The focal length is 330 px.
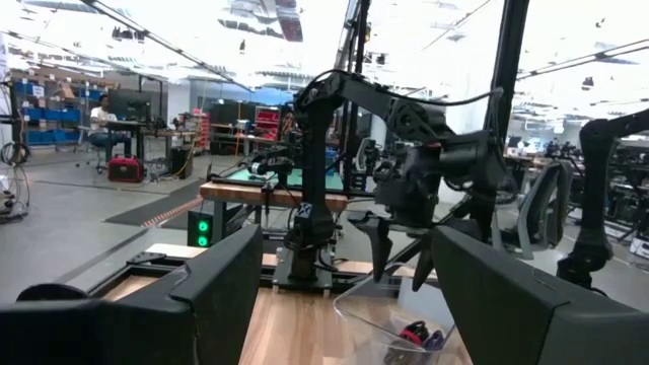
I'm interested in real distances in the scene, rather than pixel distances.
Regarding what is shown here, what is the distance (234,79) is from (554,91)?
475.0 centimetres

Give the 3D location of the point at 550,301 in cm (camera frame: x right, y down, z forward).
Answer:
(4.2, 2.2, 6.1)

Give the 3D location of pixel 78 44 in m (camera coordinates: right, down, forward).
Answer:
(-3.935, -2.237, 5.148)

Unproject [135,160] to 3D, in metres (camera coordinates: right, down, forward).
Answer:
(-2.866, -0.365, 4.887)

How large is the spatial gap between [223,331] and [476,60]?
4.985 m

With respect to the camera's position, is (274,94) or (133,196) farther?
(274,94)

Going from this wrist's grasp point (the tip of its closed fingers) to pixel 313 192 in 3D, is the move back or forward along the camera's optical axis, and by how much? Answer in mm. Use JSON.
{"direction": "forward", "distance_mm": 567}

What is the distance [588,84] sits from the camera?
4.477 metres

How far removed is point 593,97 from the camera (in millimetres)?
4499

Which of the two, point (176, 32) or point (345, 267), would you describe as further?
point (176, 32)

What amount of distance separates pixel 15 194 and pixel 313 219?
170.49 inches

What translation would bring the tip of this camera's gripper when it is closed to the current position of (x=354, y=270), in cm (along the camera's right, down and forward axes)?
(5.3, 17.5, 63.7)

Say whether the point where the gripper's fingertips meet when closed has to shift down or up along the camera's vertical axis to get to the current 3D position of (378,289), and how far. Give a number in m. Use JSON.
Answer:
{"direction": "down", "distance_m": 0.189}

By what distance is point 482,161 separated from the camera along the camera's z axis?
16.99 inches

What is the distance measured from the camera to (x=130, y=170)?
4881mm

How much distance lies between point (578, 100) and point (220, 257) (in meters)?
5.846

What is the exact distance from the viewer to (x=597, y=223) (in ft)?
2.199

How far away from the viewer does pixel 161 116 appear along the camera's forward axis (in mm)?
5346

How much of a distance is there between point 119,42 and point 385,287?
6.210 m

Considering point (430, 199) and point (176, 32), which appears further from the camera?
point (176, 32)

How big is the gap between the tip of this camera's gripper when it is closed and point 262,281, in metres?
0.643

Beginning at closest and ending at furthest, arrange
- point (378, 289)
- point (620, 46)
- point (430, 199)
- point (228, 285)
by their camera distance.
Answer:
point (228, 285), point (430, 199), point (378, 289), point (620, 46)

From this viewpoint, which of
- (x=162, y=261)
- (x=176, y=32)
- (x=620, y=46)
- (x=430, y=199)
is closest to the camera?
(x=430, y=199)

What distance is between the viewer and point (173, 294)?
0.062 metres

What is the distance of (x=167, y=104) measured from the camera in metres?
5.510

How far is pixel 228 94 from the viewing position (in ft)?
17.884

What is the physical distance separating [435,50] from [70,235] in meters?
4.972
